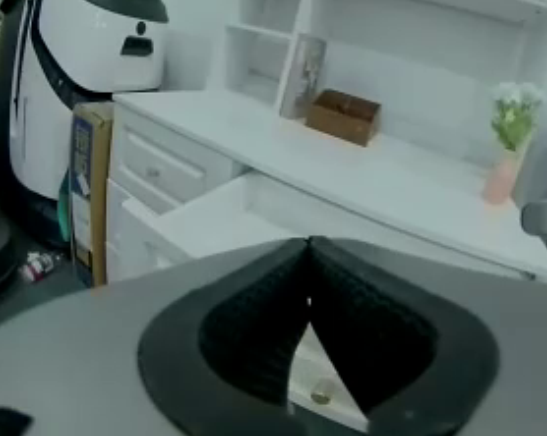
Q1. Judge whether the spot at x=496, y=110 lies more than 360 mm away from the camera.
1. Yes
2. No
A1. 1

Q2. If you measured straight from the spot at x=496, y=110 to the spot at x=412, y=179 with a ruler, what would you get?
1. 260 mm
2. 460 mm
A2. 1

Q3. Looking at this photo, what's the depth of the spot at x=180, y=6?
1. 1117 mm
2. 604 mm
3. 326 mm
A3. 1

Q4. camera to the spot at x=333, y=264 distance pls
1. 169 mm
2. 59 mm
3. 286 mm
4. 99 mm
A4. 4

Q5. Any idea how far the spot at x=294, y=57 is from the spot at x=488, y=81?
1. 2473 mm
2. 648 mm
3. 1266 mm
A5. 2

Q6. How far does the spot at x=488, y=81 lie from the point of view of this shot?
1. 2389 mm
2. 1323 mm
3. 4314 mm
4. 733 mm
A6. 4

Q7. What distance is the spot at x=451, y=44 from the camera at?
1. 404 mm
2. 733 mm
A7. 2

